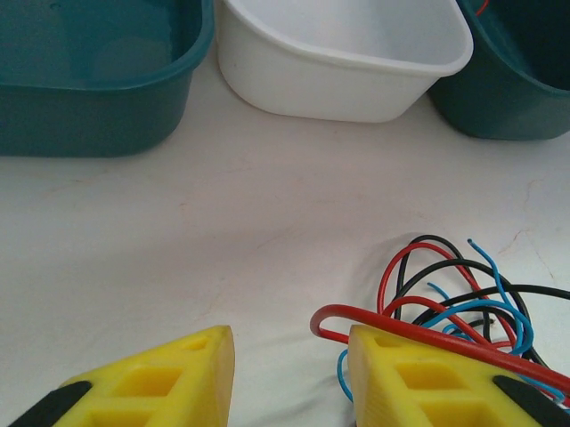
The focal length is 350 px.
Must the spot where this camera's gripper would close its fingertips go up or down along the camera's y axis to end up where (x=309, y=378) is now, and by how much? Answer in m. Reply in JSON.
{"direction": "down", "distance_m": 0.043}

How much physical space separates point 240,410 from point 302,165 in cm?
13.6

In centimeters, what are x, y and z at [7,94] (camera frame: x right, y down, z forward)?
(-9.7, -4.1, 12.1)

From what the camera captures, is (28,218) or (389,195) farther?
(389,195)

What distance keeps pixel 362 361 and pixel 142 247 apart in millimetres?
125

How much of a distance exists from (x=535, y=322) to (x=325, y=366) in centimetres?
14.8

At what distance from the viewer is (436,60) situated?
9.18 inches

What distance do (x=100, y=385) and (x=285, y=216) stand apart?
0.143 m

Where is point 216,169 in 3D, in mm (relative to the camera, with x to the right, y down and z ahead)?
(-39, -25, 198)

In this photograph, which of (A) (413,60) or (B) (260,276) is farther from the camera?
(A) (413,60)

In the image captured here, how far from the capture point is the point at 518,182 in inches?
10.81

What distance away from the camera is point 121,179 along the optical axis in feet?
0.586

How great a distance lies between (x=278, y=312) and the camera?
17.3cm

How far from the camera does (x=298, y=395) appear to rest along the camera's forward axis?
15.9 centimetres

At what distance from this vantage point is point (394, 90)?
0.208m

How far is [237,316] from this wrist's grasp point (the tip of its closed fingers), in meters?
0.079

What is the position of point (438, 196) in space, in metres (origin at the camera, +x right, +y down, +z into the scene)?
(0.106, -0.012, 0.242)

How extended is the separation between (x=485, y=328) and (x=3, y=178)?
263mm

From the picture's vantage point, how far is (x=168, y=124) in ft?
0.581

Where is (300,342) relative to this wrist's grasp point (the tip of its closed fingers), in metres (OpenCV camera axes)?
(0.006, 0.028, 0.077)

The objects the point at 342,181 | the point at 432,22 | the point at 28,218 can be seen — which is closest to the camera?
the point at 28,218

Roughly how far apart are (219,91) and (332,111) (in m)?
0.073

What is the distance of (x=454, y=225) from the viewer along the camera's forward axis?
0.234m

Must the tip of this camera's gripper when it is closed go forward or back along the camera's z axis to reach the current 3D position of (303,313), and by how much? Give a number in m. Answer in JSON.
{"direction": "forward", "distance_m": 0.083}

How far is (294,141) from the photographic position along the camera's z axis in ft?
0.735

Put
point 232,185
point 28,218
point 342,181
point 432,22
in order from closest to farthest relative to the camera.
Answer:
1. point 28,218
2. point 232,185
3. point 342,181
4. point 432,22

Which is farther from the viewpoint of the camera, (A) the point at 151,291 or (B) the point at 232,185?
(B) the point at 232,185
